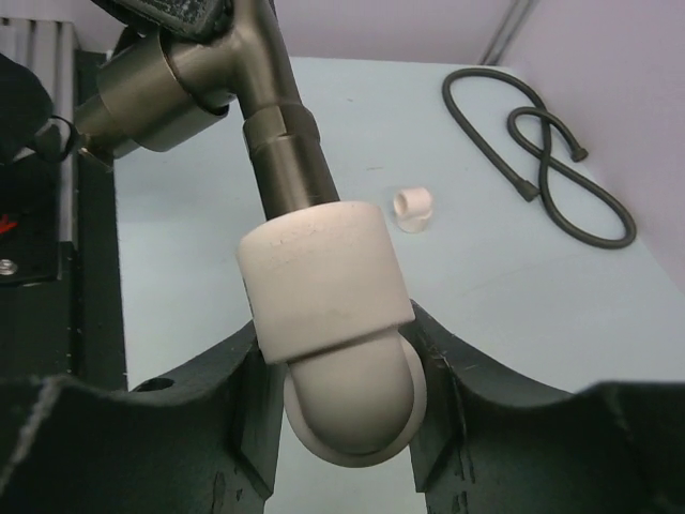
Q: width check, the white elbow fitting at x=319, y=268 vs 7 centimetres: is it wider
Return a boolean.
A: false
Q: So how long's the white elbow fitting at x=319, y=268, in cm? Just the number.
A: 6.2
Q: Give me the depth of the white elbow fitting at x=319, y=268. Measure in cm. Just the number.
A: 9.6
